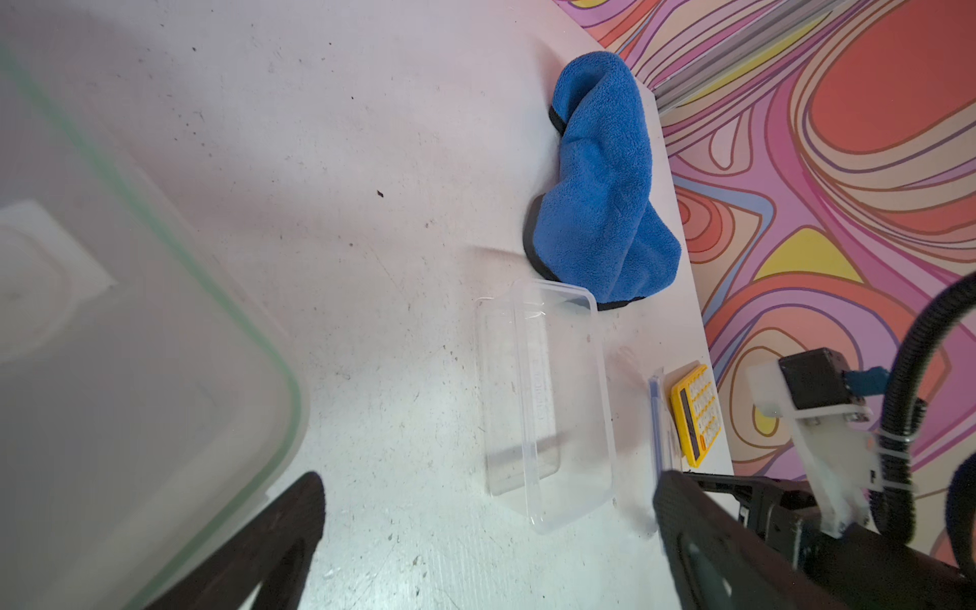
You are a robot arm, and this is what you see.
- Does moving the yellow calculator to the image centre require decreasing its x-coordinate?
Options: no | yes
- yes
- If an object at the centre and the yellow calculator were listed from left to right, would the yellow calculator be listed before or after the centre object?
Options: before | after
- after
